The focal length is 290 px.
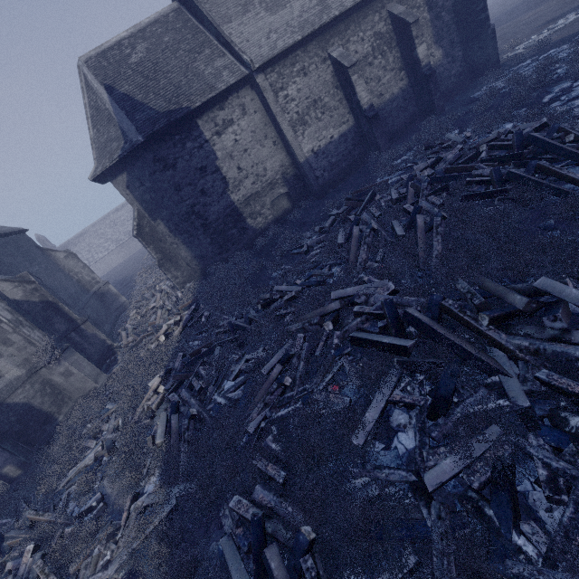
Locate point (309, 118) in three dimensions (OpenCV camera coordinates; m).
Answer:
(1.07, -9.04, 15.27)

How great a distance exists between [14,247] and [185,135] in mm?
11338

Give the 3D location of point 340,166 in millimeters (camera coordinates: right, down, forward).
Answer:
(2941, -7105, 16656)

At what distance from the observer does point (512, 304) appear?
179 inches

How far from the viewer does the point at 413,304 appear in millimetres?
5887

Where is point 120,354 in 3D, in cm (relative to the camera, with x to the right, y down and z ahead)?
(-839, 322, 1439)

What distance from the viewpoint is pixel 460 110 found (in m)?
15.4

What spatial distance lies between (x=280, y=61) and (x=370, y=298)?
13.6m

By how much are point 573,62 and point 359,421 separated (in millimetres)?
16616

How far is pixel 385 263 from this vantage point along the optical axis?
7355 mm

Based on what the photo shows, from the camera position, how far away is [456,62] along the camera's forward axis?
58.4ft

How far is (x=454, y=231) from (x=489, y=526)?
6112 millimetres

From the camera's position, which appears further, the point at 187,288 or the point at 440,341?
the point at 187,288

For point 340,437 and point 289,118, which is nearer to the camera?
point 340,437

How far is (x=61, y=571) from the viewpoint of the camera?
559cm

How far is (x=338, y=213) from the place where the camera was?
11.7 metres

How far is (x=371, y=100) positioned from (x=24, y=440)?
21.1 metres

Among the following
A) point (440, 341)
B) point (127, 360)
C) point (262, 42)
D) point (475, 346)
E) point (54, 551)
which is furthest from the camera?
point (262, 42)

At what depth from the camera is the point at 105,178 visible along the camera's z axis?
16844 millimetres

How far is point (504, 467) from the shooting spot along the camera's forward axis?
3340 mm

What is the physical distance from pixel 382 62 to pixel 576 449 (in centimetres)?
1928

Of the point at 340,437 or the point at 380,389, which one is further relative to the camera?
the point at 380,389

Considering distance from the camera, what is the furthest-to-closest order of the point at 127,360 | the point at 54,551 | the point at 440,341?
the point at 127,360, the point at 54,551, the point at 440,341
